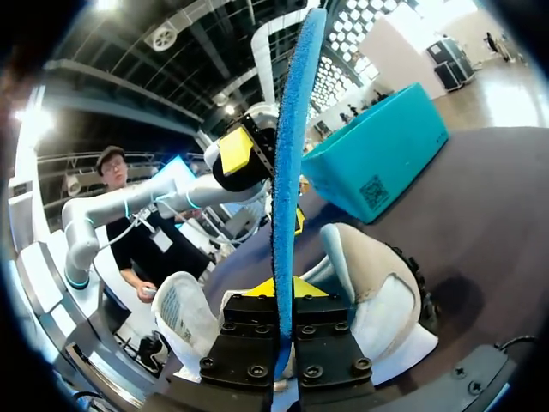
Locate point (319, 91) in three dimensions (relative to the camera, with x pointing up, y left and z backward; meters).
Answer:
(5.285, -1.452, -6.635)

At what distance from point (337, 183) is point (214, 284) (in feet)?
2.067

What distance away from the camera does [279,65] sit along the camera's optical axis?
549.6 cm

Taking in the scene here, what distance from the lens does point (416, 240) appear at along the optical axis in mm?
175

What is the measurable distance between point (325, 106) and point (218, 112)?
14.842 ft

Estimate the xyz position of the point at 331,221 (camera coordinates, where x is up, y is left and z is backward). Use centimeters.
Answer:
(-2.4, -10.1, -39.7)

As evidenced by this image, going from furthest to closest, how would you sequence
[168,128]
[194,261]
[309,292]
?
[168,128], [194,261], [309,292]

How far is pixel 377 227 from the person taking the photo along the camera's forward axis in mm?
258

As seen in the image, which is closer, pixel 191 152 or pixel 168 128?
pixel 168 128

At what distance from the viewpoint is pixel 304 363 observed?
0.046 metres

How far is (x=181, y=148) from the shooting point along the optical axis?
6.068m

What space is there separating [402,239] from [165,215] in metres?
0.729

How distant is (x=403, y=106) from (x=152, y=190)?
0.765m

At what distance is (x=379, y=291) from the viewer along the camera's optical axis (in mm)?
70

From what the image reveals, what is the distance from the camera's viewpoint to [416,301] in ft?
0.226

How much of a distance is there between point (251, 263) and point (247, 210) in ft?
9.030

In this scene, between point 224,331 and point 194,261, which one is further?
point 194,261

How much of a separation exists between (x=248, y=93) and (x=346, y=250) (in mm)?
7958

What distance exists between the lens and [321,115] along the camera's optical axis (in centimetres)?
685.7

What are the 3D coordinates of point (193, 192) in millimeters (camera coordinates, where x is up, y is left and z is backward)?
(58, 295, -516)

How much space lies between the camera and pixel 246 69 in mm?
4969

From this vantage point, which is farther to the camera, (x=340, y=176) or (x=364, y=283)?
(x=340, y=176)

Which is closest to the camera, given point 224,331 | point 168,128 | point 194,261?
point 224,331
